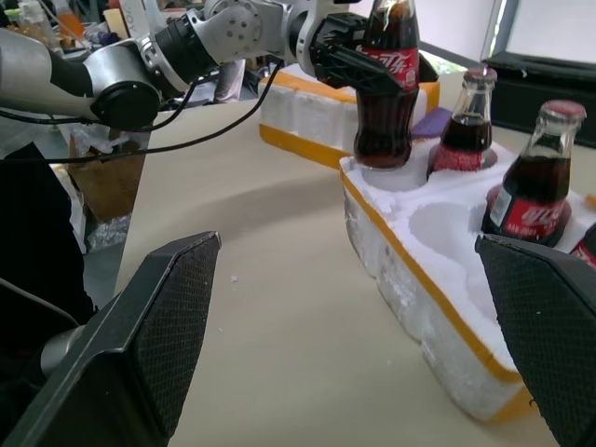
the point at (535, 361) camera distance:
7.5 cm
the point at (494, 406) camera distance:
24.4 cm
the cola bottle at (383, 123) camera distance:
33.6 cm
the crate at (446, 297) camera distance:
24.4 cm
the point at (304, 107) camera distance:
55.4 cm
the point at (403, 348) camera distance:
33.1 cm
